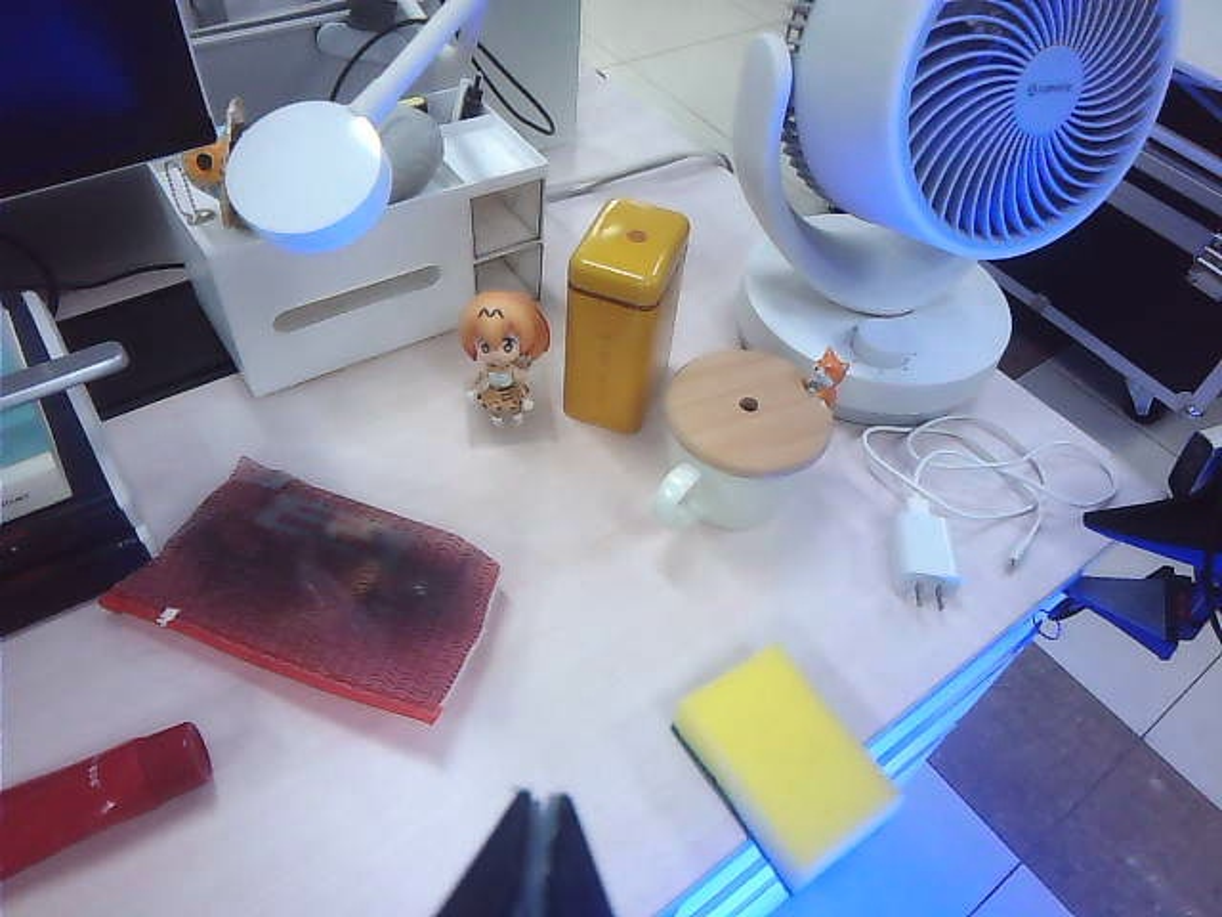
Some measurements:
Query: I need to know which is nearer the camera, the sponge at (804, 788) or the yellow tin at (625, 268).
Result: sponge
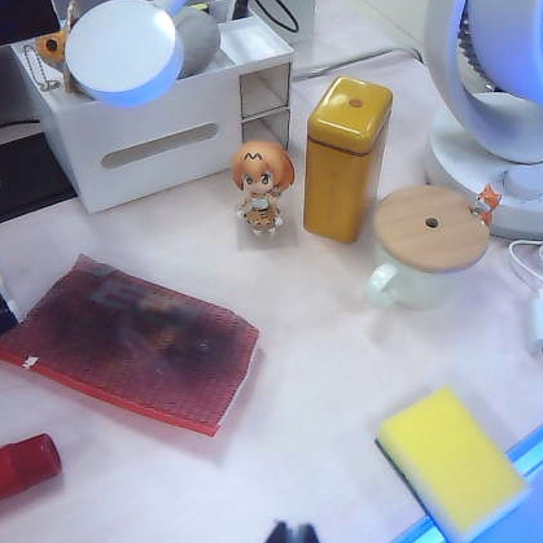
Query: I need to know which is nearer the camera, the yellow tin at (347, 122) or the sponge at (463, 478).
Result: sponge
